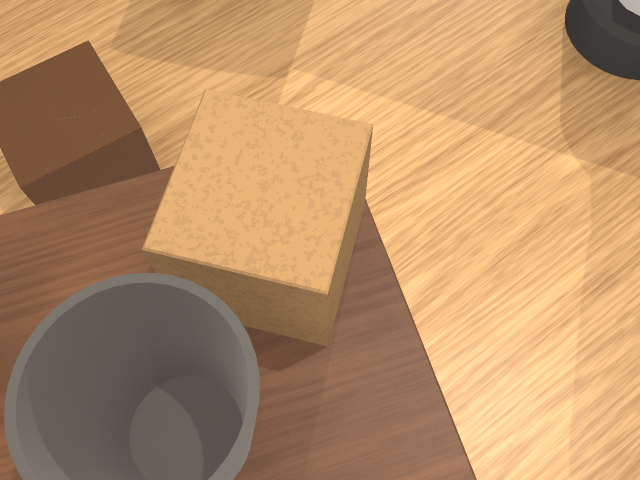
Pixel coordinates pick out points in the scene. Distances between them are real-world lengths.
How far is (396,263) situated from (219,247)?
155 mm

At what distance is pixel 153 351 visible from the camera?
0.24 m

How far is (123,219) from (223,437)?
103mm

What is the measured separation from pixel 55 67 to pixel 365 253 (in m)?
0.18

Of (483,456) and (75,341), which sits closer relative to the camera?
(75,341)

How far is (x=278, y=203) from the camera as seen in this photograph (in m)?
0.22

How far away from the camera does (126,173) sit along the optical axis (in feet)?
1.12

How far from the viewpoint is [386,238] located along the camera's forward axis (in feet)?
1.18

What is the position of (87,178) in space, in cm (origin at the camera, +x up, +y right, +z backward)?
(3.0, -11.2, -32.9)

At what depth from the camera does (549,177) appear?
37.4 centimetres

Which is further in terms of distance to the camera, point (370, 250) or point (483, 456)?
point (483, 456)

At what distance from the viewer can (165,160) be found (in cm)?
38.2

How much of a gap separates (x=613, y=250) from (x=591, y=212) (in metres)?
0.02

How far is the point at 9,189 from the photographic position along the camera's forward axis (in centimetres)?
37.5

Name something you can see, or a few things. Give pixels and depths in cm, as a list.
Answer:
- box [265, 211]: 22.2 cm

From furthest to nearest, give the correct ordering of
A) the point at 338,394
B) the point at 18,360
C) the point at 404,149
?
the point at 404,149 > the point at 338,394 > the point at 18,360

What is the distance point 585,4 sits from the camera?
382 millimetres

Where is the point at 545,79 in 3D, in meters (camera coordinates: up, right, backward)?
(0.094, 0.132, -0.400)
